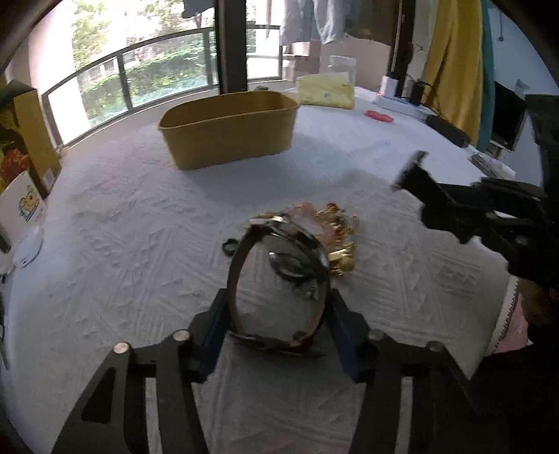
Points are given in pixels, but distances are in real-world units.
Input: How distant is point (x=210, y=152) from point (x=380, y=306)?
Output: Approx. 20.8cm
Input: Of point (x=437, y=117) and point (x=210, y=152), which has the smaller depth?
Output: Point (x=210, y=152)
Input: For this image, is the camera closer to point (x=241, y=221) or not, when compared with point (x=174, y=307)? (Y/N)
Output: N
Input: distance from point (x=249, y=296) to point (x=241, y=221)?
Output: Approx. 6.5cm
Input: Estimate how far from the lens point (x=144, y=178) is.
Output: Approx. 21.5cm
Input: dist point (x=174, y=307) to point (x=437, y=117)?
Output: Approx. 61.6cm
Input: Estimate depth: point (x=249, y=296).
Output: Approx. 13.1cm
